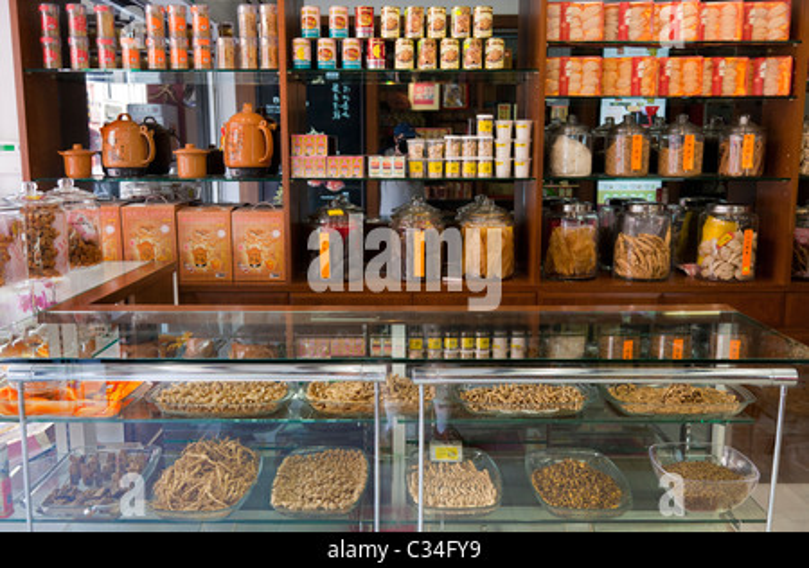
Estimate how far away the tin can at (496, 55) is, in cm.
316.6
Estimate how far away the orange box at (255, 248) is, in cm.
329.5
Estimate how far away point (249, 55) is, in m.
3.220
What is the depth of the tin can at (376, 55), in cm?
316.5
